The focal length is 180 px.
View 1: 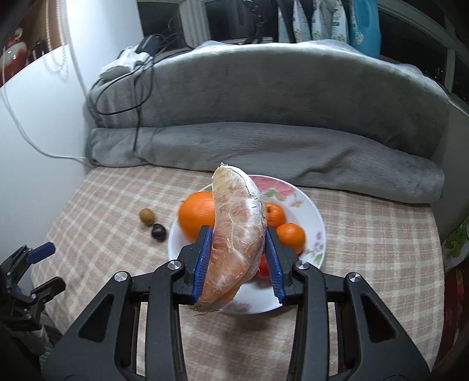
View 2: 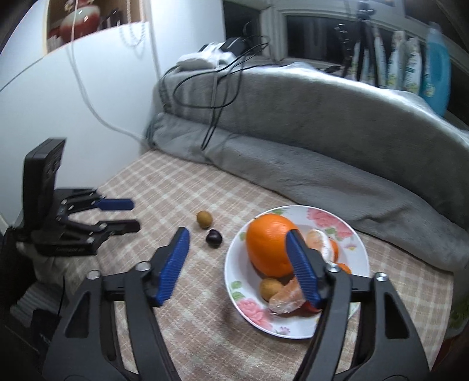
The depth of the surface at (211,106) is 372 mm.
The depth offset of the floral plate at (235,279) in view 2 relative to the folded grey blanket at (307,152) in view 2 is -96 mm.
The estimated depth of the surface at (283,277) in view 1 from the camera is 71 mm.
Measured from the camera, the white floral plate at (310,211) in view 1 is 202 mm away.
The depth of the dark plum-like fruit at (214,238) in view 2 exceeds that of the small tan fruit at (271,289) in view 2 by 75 mm.
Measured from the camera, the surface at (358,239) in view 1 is 193 mm away.
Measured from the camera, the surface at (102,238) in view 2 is 147 mm away.
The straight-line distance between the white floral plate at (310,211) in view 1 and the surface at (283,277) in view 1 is 148 mm.
